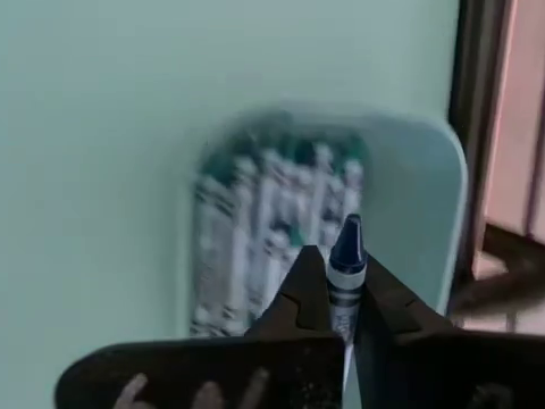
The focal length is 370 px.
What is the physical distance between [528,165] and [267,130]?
1.43 metres

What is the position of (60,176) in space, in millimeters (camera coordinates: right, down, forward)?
(-73, -10, 133)

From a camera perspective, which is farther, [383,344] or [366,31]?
[366,31]

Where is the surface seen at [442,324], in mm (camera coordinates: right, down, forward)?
(30, 21, 62)

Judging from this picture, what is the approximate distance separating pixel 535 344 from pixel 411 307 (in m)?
0.04

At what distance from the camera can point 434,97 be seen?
17.8 centimetres

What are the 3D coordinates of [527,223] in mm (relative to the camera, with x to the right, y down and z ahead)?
(972, 72, 1312)

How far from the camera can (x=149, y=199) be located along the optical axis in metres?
0.14

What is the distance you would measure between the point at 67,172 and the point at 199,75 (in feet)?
0.19

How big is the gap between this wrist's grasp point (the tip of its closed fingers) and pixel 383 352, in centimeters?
4.5

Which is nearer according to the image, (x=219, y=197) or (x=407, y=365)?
(x=407, y=365)

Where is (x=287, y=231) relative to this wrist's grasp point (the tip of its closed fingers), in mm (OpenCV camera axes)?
(-13, -8, 53)

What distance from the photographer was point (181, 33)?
13.7 centimetres

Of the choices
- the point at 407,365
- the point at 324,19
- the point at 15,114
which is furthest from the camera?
the point at 324,19

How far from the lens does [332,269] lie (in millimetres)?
87

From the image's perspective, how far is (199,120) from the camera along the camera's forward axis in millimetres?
145

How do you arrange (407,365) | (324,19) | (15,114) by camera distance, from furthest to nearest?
(324,19), (15,114), (407,365)

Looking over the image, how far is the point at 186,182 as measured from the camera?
14.5 centimetres

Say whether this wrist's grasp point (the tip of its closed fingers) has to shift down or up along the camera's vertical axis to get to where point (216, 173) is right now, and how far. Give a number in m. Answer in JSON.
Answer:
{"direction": "up", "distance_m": 0.032}

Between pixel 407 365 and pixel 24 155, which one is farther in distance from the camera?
pixel 24 155

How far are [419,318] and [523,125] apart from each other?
1.43 m

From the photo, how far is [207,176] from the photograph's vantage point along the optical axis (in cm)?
14.7

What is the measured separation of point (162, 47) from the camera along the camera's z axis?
13.6 centimetres

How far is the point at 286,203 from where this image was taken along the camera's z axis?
15.6 centimetres

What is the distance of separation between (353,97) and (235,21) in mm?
59

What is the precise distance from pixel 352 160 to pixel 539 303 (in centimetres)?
13.9

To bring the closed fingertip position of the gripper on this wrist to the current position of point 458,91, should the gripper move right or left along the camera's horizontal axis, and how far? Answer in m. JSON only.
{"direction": "right", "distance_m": 0.077}
